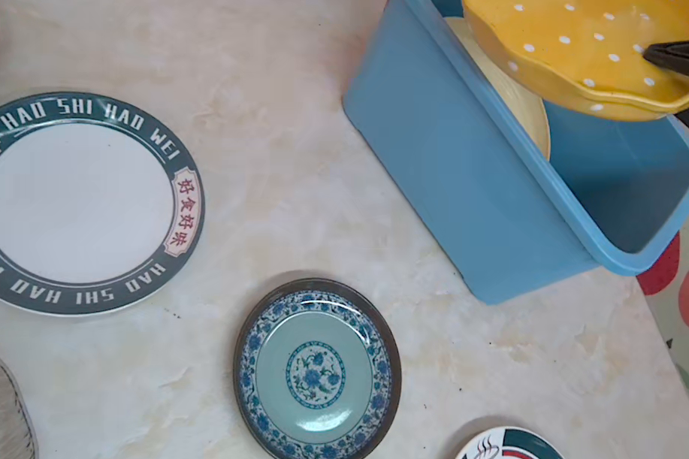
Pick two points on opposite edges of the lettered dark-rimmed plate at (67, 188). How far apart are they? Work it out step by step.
True size ~ 17.8 cm
Edge pixels: (51, 313), (87, 92)
Size in pixels = sqrt((87 - 51)**2 + (313 - 92)**2) = 224 px
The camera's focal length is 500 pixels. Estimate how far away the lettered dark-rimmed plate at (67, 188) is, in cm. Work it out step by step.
Distance = focal length * true size / size in pixels = 500 * 17.8 / 224 = 39.7 cm
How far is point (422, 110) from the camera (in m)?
0.487
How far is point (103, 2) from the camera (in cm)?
48.8
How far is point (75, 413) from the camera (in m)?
0.355
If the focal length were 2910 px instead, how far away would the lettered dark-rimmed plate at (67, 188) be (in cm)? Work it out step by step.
Distance = focal length * true size / size in pixels = 2910 * 17.8 / 224 = 231.2 cm
